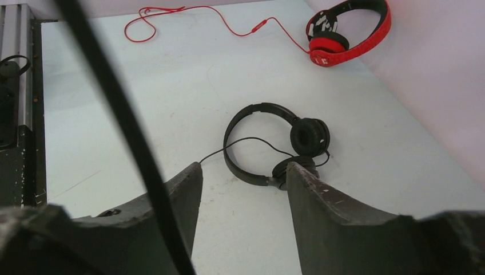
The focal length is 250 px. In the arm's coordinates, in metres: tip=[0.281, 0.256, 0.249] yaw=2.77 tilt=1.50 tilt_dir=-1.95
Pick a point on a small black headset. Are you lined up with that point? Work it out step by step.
Small black headset: pixel (309, 136)
Where the gripper would land, going straight down: (221, 249)
Error right in the picture ~ 0.133 m
Error up in the picture ~ 0.167 m
Picture right, in the arm's axes = (cos(yaw), sin(yaw)) = (cos(2.77), sin(2.77)) = (-0.932, 0.363)
Picture up, in the arm's axes = (-sin(yaw), cos(yaw)) = (-0.363, -0.932)
Move = error right * picture right + error up * picture up = 0.133 * (-0.932, 0.363) + 0.167 * (-0.363, -0.932) = (-0.185, -0.107) m
Target = tip + move = (0.281, 0.256) + (-0.185, -0.107) = (0.096, 0.149) m
Length of the move = sqrt((-0.185)**2 + (-0.107)**2) = 0.214 m
Lined up (within 0.02 m)? 0.214 >= 0.02, so no
